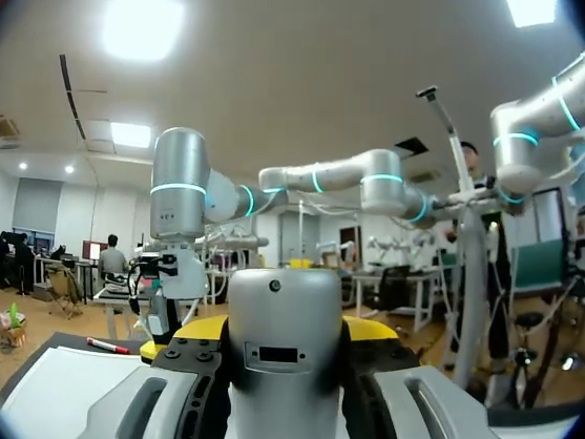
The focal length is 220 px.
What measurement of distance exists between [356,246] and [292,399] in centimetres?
556.6

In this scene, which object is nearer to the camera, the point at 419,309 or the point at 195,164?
the point at 195,164

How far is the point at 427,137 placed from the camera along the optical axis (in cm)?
256.7

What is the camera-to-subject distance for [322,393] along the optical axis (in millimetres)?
69

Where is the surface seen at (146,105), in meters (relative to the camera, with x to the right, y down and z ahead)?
(-1.674, -1.325, 1.909)

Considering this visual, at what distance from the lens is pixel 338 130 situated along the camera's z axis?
2.710m

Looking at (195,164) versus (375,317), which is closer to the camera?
(195,164)

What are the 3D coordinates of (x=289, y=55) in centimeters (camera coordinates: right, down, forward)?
(-2.3, -140.2, 151.9)

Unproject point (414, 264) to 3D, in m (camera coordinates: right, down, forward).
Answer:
(1.881, 0.682, 3.023)

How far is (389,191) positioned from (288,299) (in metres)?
0.564

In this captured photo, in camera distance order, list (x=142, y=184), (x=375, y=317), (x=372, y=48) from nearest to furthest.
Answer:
1. (x=372, y=48)
2. (x=375, y=317)
3. (x=142, y=184)

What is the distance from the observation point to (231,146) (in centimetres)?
311.0

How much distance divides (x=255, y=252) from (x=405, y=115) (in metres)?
2.340

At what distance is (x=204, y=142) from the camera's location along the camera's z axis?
1.186 ft

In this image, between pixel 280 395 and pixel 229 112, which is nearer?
pixel 280 395

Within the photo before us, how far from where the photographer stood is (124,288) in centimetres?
111.7

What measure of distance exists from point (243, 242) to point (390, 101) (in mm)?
2115

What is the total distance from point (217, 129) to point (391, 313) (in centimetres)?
381.3

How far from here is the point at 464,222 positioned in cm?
69.1

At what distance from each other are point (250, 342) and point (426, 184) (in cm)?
516.0

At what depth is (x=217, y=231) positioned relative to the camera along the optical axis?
1419 millimetres

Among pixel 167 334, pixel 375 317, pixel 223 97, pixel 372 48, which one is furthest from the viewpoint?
pixel 375 317

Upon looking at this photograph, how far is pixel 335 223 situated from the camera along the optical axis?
577.8cm
